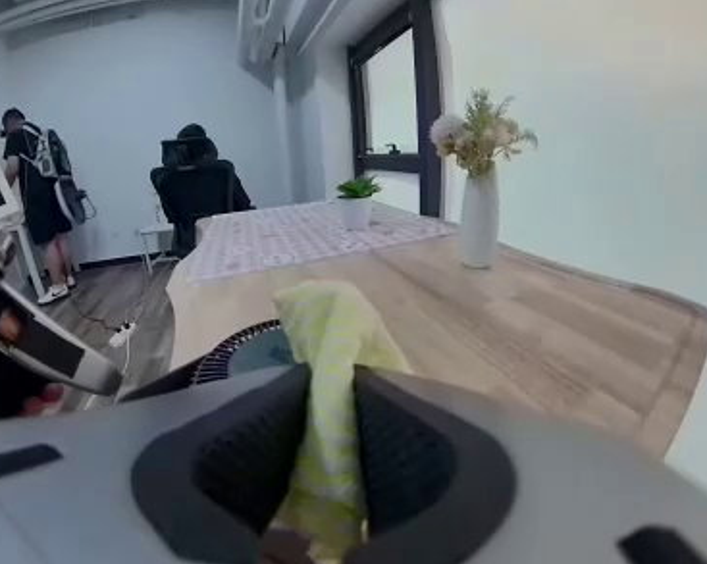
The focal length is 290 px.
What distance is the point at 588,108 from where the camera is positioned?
66.7 cm

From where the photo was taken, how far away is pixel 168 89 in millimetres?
2274

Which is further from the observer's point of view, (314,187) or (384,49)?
(314,187)

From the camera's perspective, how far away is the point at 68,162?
75.97 inches

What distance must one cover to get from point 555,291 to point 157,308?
2.397 metres

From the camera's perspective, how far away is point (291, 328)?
0.126 m

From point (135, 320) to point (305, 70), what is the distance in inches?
98.12

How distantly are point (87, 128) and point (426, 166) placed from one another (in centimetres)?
342.6

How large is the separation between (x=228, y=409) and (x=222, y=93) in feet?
11.221

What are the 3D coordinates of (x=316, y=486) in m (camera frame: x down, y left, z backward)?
(0.078, 0.013, -0.103)

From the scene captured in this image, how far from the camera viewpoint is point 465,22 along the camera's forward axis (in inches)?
37.22

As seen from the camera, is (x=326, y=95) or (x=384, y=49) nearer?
(x=384, y=49)

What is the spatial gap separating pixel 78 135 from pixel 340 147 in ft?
9.437

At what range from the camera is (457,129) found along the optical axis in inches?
18.13

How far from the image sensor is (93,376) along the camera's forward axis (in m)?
0.141

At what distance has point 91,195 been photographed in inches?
93.50

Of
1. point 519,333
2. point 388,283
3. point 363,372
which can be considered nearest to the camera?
point 363,372

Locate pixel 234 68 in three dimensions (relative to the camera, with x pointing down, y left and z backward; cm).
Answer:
(-224.8, 126.9, -242.0)

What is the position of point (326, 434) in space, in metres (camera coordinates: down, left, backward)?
(0.056, 0.009, -0.104)

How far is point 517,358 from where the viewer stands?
1.081 ft

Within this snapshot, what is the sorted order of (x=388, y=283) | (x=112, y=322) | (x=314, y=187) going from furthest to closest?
(x=314, y=187) → (x=112, y=322) → (x=388, y=283)

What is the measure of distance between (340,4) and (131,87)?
246.5 cm
